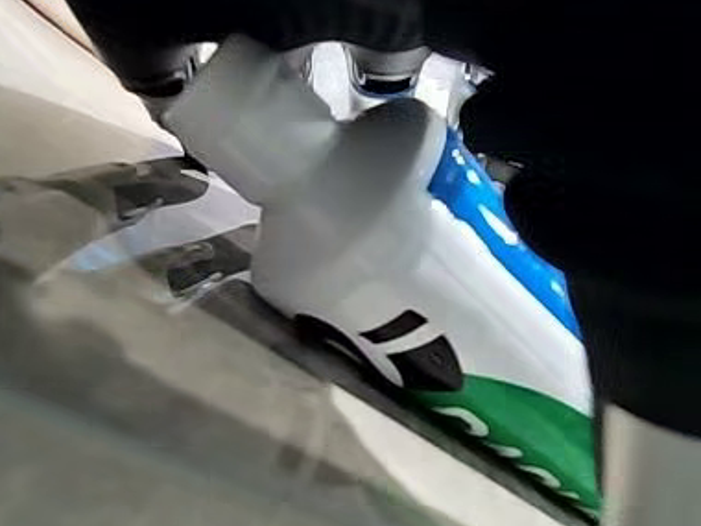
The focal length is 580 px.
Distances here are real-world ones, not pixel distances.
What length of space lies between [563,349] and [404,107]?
66 millimetres

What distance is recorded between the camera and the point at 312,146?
120 millimetres

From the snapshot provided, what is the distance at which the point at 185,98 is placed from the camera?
0.11 m

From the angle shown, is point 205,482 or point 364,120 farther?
point 364,120

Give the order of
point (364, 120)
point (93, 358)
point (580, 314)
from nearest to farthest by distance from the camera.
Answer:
point (580, 314) → point (93, 358) → point (364, 120)

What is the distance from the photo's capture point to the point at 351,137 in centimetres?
12.7

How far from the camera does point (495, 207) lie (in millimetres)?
134

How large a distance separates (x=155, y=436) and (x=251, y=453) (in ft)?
0.06

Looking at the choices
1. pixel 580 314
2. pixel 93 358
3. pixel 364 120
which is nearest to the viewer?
pixel 580 314

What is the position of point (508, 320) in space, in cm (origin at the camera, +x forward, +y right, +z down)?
(13.5, 3.7, 1.4)

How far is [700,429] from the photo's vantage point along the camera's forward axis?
0.231 feet

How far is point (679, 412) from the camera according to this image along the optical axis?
0.230ft

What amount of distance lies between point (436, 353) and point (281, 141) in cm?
6.1

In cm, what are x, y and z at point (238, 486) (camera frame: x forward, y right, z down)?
(9.5, -1.9, 3.7)

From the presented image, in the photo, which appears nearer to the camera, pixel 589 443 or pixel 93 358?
pixel 93 358

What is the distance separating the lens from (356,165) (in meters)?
0.12

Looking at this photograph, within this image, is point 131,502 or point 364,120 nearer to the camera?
point 131,502

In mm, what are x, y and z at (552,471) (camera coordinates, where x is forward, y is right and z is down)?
(140, 49, 51)

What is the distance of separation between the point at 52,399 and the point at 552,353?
0.10m

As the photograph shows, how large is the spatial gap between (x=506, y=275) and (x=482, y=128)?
0.253ft

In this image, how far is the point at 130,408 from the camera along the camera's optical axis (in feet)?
0.30

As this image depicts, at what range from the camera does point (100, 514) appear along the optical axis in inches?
2.96
